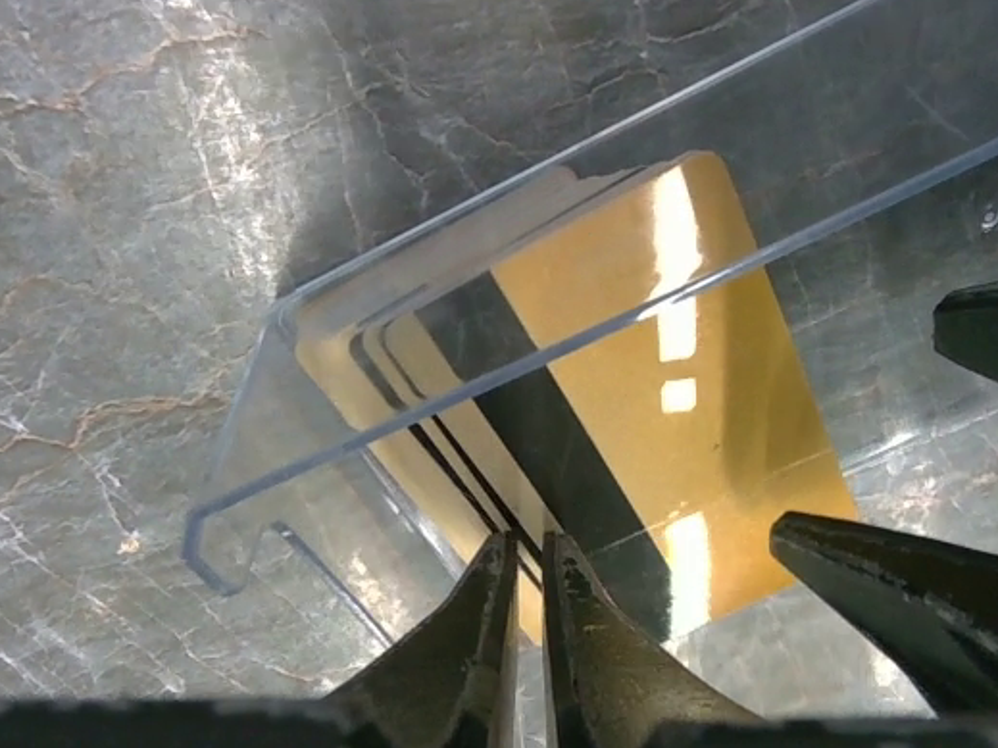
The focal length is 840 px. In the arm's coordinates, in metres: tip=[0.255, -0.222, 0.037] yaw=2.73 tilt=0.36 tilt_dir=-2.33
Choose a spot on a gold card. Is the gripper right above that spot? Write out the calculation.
Gold card: pixel (693, 372)
Where the gripper would land: (512, 468)
Error right in the image ≈ 0.026 m
Error up in the image ≈ 0.035 m
Image right, in the arm's axes = (cos(yaw), sin(yaw)) = (cos(2.73), sin(2.73)) = (-0.916, 0.400)
Image up, in the arm's axes = (-sin(yaw), cos(yaw)) = (-0.400, -0.916)
Move = error right × image right + error up × image up = 0.026 × (-0.916, 0.400) + 0.035 × (-0.400, -0.916) = (-0.038, -0.022) m
New position = tip + move = (0.255, -0.222) + (-0.038, -0.022) = (0.217, -0.244) m
Distance to move = √((-0.038)² + (-0.022)²) = 0.044 m
Lined up (within 0.02 m)? 0.044 ≥ 0.02, so no
